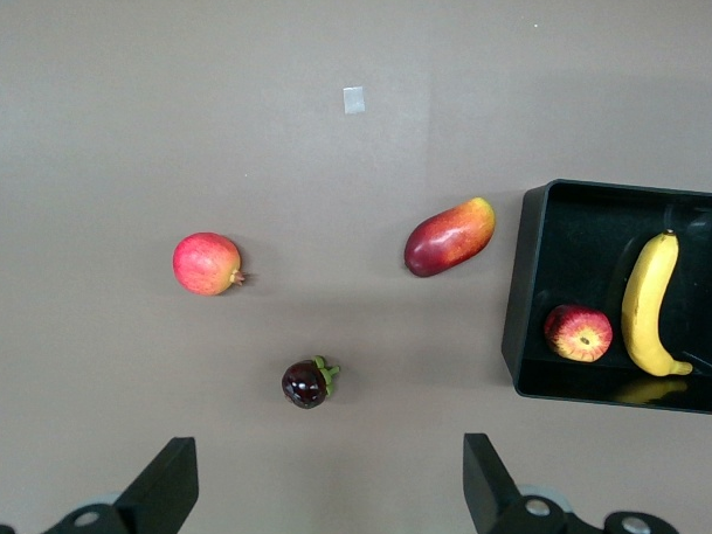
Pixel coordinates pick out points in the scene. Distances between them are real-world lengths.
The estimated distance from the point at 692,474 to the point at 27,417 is 37.1in.
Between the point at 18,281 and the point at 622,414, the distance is 33.1in.
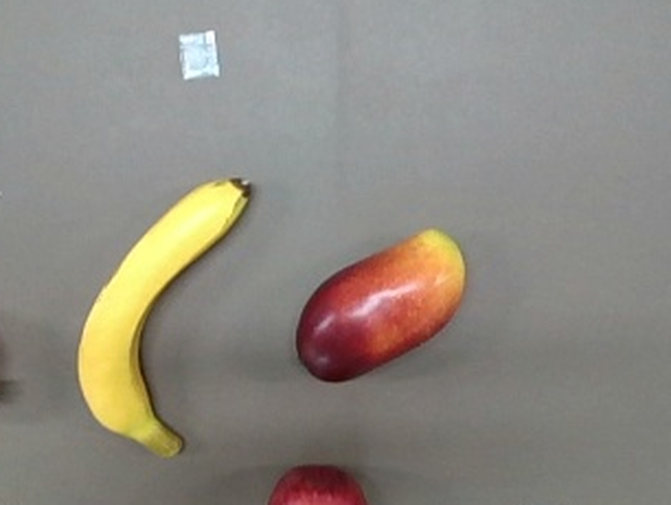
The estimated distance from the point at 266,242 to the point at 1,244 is 7.0in.
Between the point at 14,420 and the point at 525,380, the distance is 13.7in.
